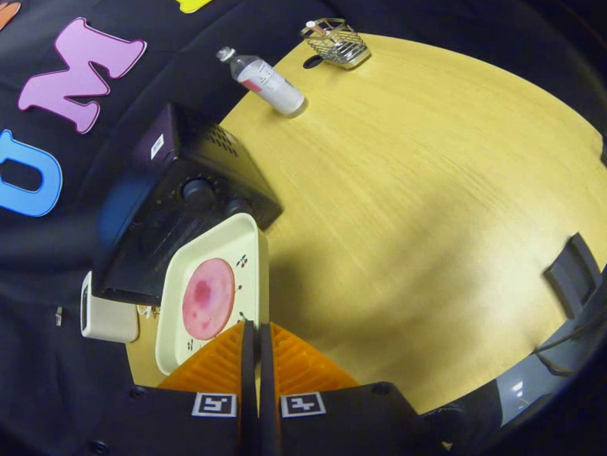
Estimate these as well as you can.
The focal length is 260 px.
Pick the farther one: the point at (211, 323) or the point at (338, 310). the point at (338, 310)
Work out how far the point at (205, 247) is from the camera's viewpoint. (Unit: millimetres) 220mm
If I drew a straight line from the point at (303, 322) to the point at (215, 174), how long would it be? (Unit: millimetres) 229mm
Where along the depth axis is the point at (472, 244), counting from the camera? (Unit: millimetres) 220mm
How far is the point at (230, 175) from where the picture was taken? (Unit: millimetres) 287mm
